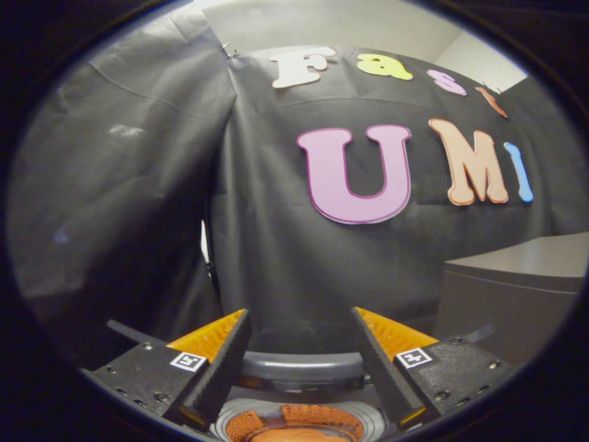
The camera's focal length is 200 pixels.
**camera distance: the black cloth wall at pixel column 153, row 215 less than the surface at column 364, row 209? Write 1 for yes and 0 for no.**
1

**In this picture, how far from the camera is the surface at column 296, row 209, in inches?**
20.3 in

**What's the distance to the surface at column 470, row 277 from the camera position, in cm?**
16.5 cm

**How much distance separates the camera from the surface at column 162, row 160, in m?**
0.289 m

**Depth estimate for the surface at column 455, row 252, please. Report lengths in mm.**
412 mm

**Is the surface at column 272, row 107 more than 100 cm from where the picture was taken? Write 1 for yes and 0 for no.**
0

